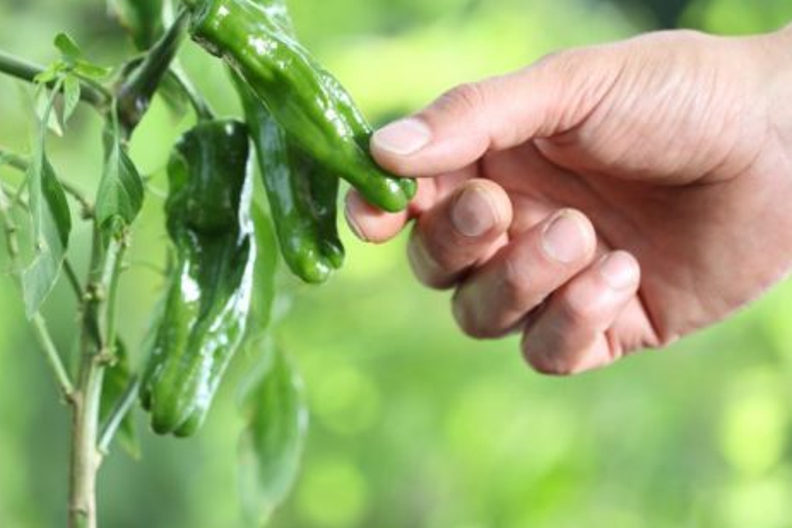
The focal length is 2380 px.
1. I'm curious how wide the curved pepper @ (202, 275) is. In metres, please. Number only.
0.023
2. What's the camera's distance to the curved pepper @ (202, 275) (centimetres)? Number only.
68.1
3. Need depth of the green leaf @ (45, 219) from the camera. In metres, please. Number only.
0.623
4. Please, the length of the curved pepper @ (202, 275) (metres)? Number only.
0.089
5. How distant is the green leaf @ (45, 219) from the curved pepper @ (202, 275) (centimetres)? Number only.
7.2
